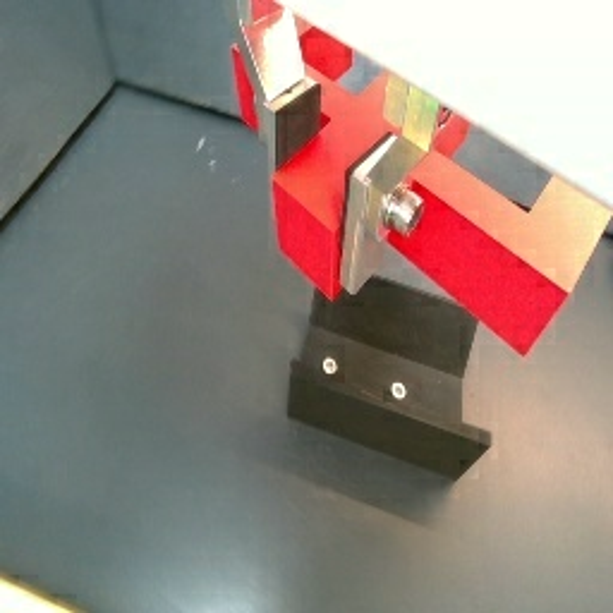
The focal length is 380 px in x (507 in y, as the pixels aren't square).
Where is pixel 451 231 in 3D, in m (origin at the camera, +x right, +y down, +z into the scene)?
(0.056, -0.022, 0.138)

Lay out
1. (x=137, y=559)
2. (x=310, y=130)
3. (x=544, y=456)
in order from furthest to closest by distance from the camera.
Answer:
(x=544, y=456) → (x=137, y=559) → (x=310, y=130)

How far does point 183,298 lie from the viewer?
0.304 metres

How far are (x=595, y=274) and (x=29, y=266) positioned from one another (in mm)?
501

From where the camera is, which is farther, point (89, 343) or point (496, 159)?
point (496, 159)

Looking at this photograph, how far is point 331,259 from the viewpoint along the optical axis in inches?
5.48

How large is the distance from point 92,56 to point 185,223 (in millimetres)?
203

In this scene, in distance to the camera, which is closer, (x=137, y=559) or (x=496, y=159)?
(x=137, y=559)

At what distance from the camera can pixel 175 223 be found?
34.0 centimetres

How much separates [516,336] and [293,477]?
15.6cm

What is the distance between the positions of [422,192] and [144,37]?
401mm

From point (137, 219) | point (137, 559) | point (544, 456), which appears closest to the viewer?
point (137, 559)

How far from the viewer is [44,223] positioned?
0.330m

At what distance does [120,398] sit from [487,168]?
14.54 inches

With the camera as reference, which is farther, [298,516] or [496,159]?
[496,159]

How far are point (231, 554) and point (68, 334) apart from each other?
176mm

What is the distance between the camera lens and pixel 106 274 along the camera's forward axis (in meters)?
0.310

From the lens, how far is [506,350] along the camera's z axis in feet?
0.990

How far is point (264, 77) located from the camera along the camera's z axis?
0.131 metres

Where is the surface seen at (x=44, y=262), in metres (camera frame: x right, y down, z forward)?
(-0.214, -0.029, 0.311)

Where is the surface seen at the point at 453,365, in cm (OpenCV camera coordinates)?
(11.5, 3.1, 27.7)

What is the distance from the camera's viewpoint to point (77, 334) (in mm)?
283

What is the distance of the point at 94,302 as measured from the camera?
29.7 cm
